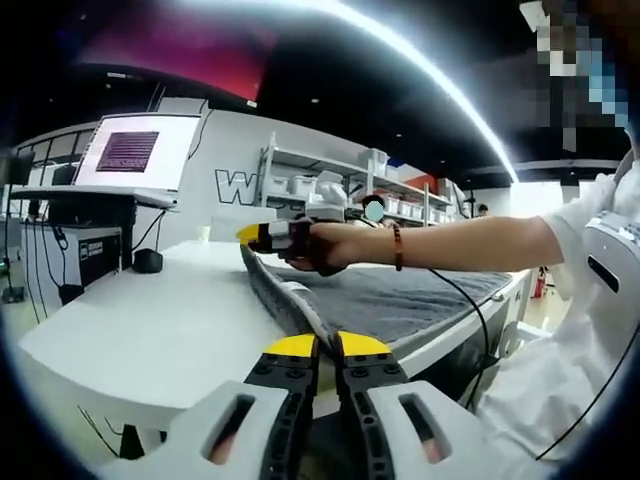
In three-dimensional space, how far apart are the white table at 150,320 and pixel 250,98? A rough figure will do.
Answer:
0.56 meters.
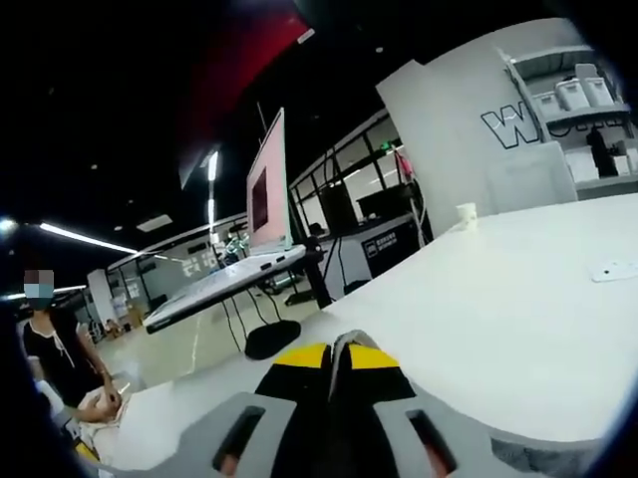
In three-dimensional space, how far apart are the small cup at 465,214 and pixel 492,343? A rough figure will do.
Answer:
0.56 meters.
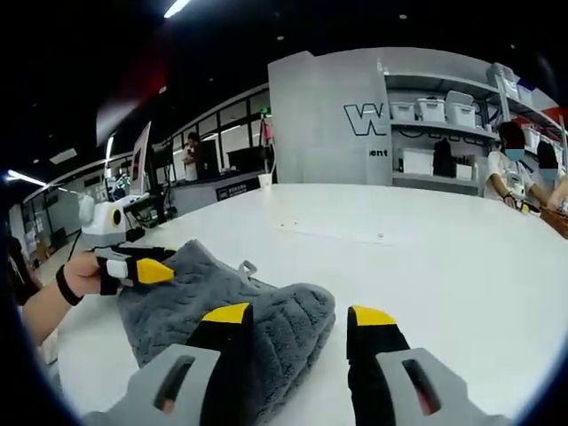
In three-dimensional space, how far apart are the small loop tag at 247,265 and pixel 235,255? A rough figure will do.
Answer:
0.12 meters.
